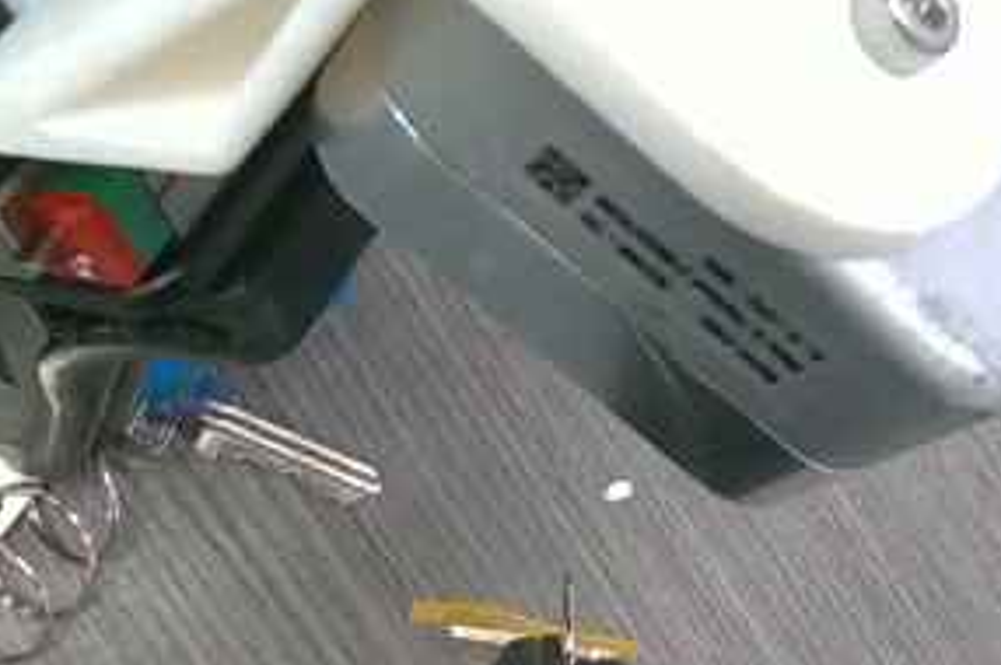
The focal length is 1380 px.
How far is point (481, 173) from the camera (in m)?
0.077
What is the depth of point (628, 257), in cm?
7.7
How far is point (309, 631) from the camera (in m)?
0.233
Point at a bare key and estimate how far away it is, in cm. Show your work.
Position in the image: (236, 432)
Opposite edges: (200, 424), (380, 492)
Apparent size = √((380 − 200)² + (492 − 424)²) = 192 px
Actual size ≈ 3.2 cm
Depth = focal length × actual size / apparent size = 1380 × 3.2 / 192 = 23.0 cm
